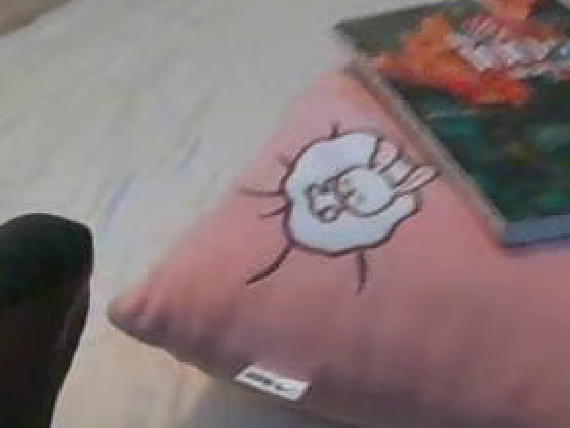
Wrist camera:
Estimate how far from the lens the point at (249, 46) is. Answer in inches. It's 39.3 in away.
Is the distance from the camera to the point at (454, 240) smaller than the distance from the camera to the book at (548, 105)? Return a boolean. true
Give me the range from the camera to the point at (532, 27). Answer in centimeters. It's about 46.9 cm away.
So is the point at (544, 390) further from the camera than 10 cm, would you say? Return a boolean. true
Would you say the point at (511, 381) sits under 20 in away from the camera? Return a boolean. true
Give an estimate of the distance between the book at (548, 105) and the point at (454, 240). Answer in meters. It's about 0.101 m.
